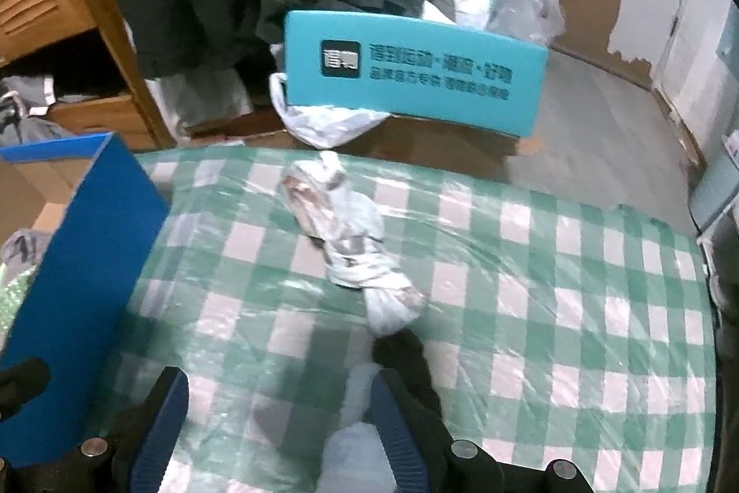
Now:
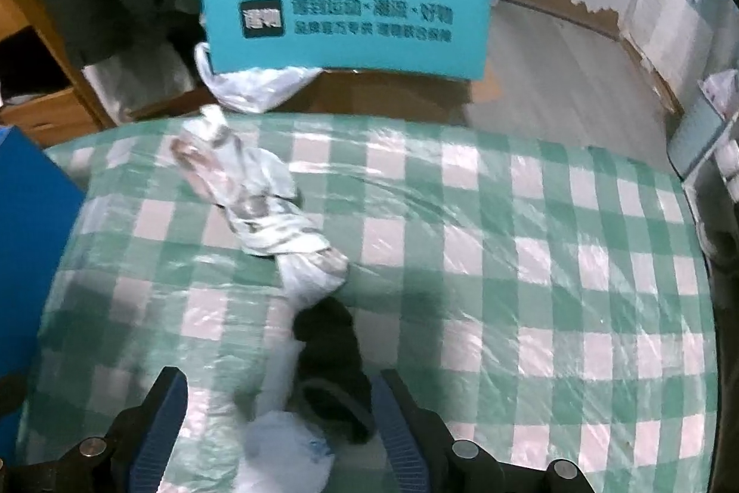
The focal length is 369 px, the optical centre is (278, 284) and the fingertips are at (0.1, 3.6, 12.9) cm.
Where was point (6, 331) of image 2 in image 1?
[88, 331]
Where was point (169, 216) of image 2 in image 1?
[259, 241]
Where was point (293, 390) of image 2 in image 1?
[369, 407]
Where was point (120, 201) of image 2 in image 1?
[210, 220]
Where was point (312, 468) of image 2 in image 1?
[385, 476]
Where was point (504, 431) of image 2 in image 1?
[536, 450]
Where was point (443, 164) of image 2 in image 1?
[501, 219]
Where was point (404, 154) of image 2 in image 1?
[470, 207]
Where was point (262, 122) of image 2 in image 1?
[348, 164]
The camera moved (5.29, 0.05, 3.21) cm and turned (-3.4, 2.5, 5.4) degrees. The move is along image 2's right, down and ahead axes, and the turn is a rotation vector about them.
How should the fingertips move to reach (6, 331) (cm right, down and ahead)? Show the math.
Same point in image 1: (88, 331)
Lens distortion: too large to triangulate
Estimated depth ~ 23.2 cm
Right of the camera ~ -21.5 cm
Down from the camera ~ 3.7 cm
Offset = (right, down, depth) - fingertips = (-21.5, 3.7, 23.2) - (0.1, 3.6, 12.9) = (-21.6, 0.1, 10.3) cm
Would closing now pinch that exact spot? no
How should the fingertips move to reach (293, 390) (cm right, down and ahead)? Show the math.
Same point in image 1: (369, 407)
Lens distortion: too large to triangulate
Estimated depth ~ 21.0 cm
Right of the camera ~ 0.8 cm
Down from the camera ~ 6.2 cm
Offset = (right, down, depth) - fingertips = (0.8, 6.2, 21.0) - (0.1, 3.6, 12.9) = (0.7, 2.6, 8.1) cm
Would closing now pinch that exact spot? no
